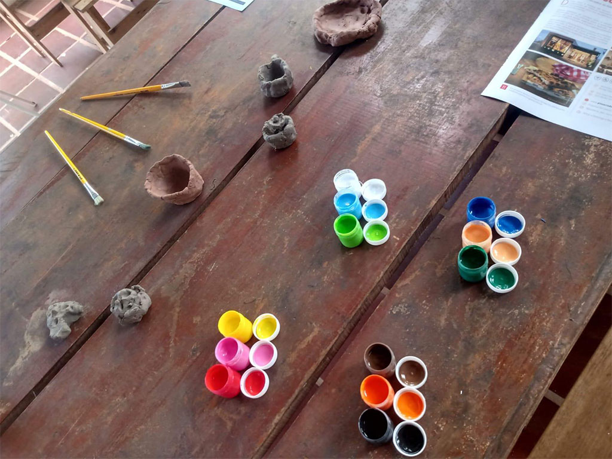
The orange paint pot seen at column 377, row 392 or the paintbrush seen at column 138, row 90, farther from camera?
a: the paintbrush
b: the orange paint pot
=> a: the paintbrush
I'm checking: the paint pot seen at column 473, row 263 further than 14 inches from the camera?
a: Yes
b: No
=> a: Yes
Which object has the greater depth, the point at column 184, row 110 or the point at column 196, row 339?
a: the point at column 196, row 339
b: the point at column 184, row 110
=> b: the point at column 184, row 110
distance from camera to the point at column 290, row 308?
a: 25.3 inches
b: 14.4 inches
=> a: 25.3 inches
